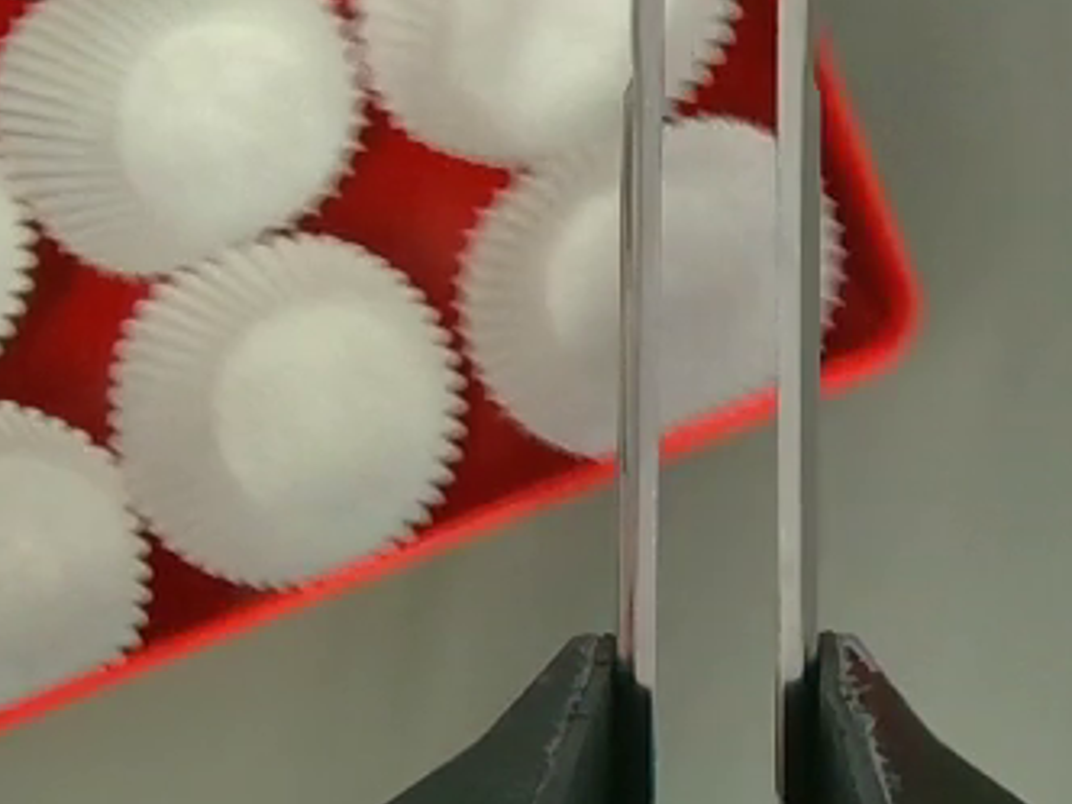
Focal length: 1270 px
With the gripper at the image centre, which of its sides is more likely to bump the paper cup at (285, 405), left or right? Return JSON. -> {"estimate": "left"}
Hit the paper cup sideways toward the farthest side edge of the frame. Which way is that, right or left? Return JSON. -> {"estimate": "right"}
